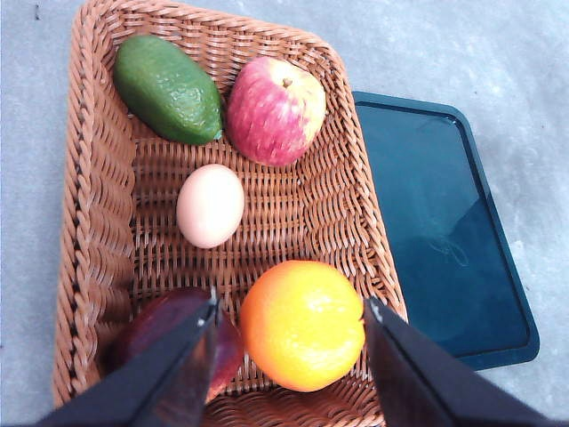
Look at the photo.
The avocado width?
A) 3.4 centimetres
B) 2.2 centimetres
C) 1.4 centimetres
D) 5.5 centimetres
D
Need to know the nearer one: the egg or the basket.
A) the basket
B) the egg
A
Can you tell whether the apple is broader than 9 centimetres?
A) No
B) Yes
A
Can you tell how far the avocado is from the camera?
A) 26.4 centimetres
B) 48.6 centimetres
A
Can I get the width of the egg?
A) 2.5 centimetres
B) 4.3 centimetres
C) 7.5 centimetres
B
